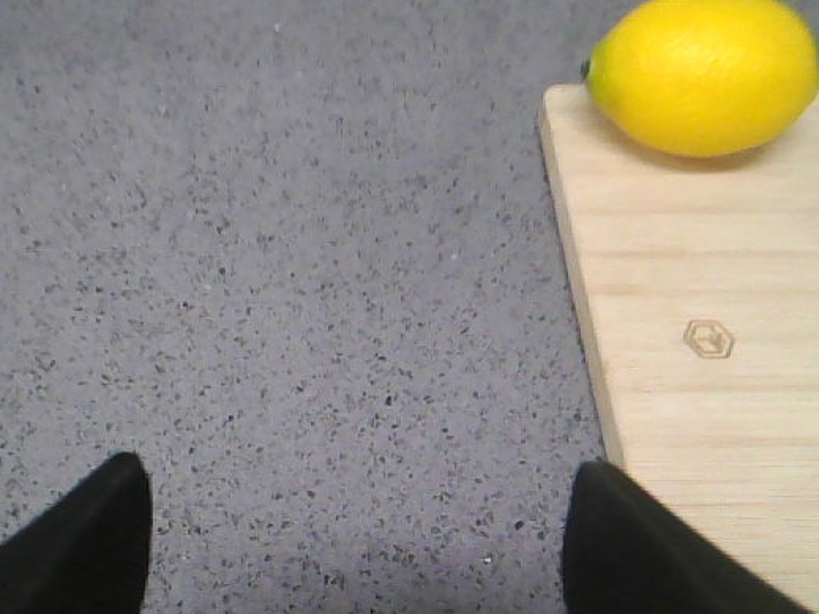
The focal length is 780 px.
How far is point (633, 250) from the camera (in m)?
0.303
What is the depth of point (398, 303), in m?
0.310
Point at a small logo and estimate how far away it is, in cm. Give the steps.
Position in the image: (710, 336)
Endpoints: (684, 339), (732, 339)
Size in the image = 732 - 684 = 48 px
True size ≈ 1.7 cm
Distance = focal length · true size / size in the image = 780 · 1.7 / 48 = 27.6 cm
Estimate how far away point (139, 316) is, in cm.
30.5
